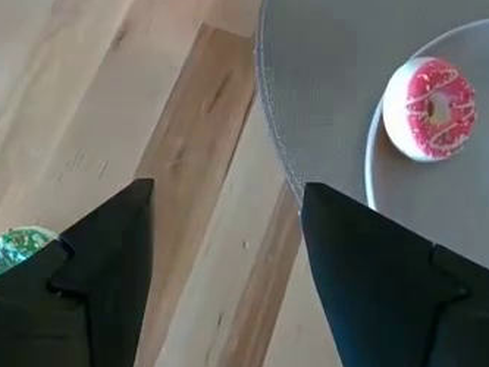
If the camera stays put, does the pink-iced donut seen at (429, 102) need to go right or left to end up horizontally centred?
Left
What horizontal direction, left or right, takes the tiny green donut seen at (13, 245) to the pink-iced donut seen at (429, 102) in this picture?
Right
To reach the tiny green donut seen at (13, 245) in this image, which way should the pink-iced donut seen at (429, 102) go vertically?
Down
